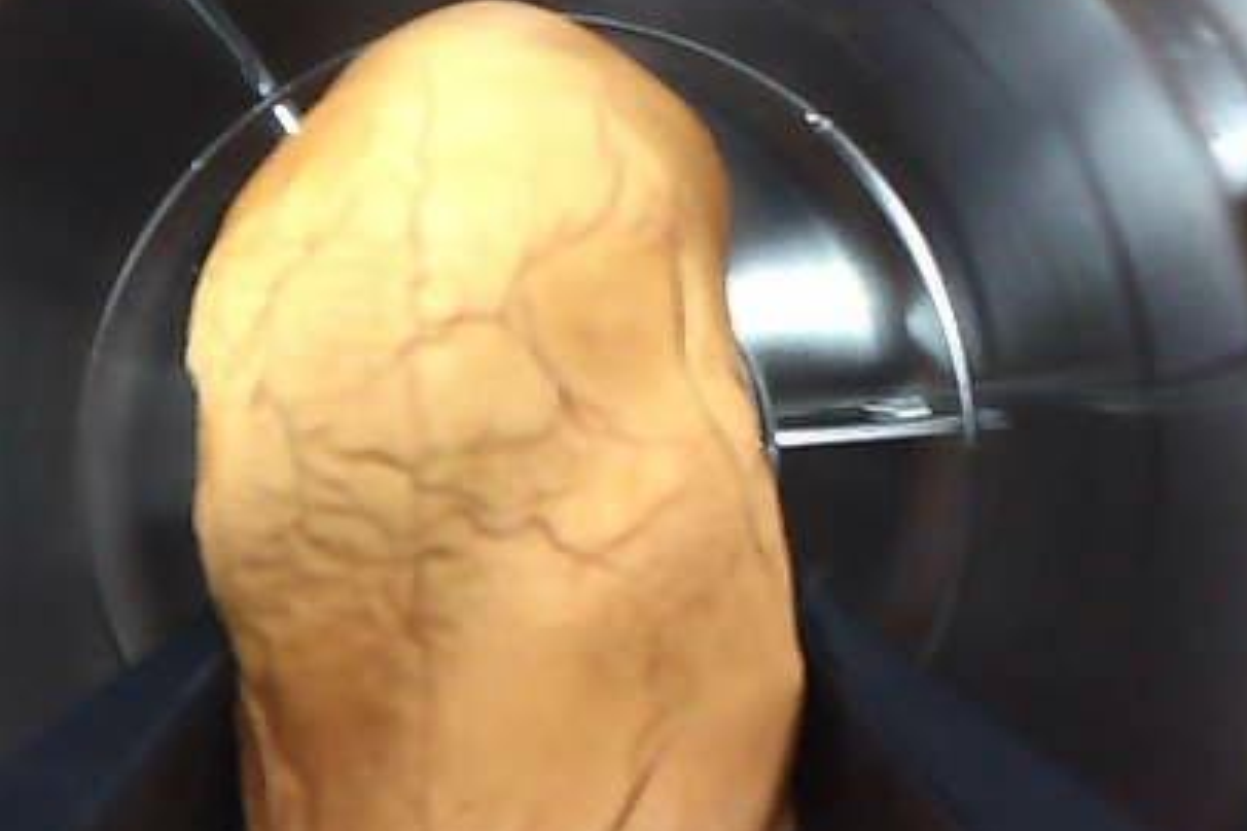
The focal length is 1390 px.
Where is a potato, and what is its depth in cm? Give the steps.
Pixel: (489, 588)
Edge pixels: (207, 572), (778, 508)
Size in pixels = √((778 − 207)² + (572 − 508)²) = 575 px
Physical size ≈ 4.4 cm
Depth = focal length × physical size / size in pixels = 1390 × 4.4 / 575 = 10.6 cm
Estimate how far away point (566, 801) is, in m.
0.097
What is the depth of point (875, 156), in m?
0.164
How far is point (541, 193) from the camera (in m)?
0.106
